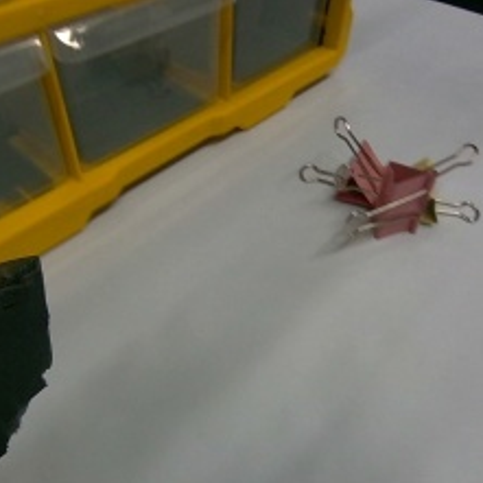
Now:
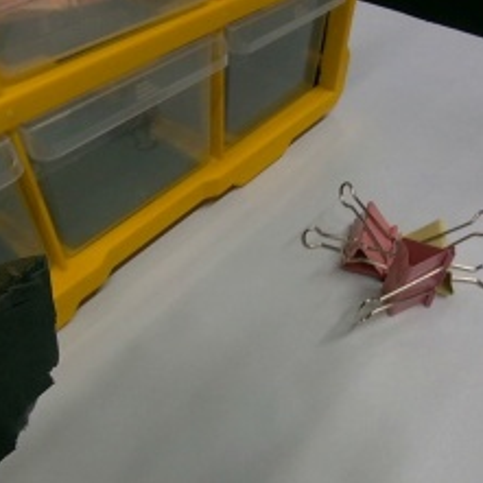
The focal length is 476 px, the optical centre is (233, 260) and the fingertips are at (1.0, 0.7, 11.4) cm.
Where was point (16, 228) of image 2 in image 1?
[37, 146]
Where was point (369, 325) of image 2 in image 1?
[357, 244]
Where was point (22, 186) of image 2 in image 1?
[46, 88]
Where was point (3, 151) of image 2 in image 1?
[30, 50]
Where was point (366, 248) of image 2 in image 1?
[356, 175]
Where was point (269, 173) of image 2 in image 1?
[273, 121]
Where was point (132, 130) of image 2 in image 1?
[146, 78]
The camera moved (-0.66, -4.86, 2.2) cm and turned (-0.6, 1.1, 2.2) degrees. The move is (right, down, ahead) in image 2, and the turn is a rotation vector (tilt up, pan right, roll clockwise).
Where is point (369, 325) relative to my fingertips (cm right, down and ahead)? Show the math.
Match in image 1: (357, 244)
Lens distortion: small
Without the rotation = (357, 244) rotated by (0.6, -1.1, -2.2) degrees = (347, 235)
Parallax in y = 235 - 325 = -90 px
Pixels from centre = 235 - 260 = -25 px
Depth = (focal length * move down - pixels from centre * move ahead) / parallax = (476 * (-4.86) - (-25) * 2.2) / (-90) = (-2313.36 - (-55)) / (-90) = -2258.36 / (-90) = 25.1 cm
Right of the camera = (x - centre x) * depth / focal length = (369 - 233) * 25.1 / 476 = 7.2 cm
Down from the camera = (y - centre y) * depth / focal length = (325 - 260) * 25.1 / 476 = 3.4 cm
From the fingertips = (right, down, depth) - fingertips = (7.2, 3.4, 25.1) - (1.0, 0.7, 11.4) = (6.2, 2.7, 13.7) cm
Is that point where the fingertips would close? no
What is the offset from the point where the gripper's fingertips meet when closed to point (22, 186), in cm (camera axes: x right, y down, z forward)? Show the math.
Match in image 1: (46, 88)
Lens distortion: small
Without the rotation = (46, 88) rotated by (0.6, -1.1, -2.2) degrees = (28, 89)
Parallax in y = 89 - 186 = -97 px
Pixels from centre = 89 - 260 = -171 px
Depth = (focal length * move down - pixels from centre * move ahead) / parallax = (476 * (-4.86) - (-171) * 2.2) / (-97) = (-2313.36 - (-376.2)) / (-97) = -1937.16 / (-97) = 20.0 cm
Right of the camera = (x - centre x) * depth / focal length = (22 - 233) * 20.0 / 476 = -8.9 cm
Down from the camera = (y - centre y) * depth / focal length = (186 - 260) * 20.0 / 476 = -3.1 cm
From the fingertips = (right, down, depth) - fingertips = (-8.9, -3.1, 20.0) - (1.0, 0.7, 11.4) = (-9.9, -3.8, 8.6) cm
Is that point where the fingertips would close? no
